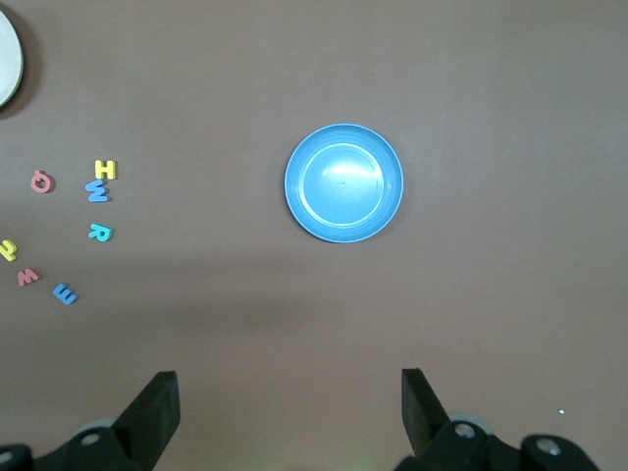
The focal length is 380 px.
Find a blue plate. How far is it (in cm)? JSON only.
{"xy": [343, 172], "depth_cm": 64.7}
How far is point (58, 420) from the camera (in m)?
0.699
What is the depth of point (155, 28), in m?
0.631
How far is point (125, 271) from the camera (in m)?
0.672
